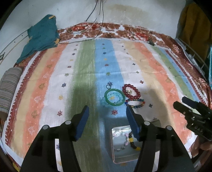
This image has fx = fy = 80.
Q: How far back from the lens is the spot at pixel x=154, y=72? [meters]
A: 0.395 m
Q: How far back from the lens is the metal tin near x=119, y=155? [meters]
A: 0.176 m
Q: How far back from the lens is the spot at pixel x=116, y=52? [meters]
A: 0.472 m
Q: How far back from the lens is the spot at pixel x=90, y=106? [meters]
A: 0.265 m
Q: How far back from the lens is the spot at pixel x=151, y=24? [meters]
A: 0.707 m
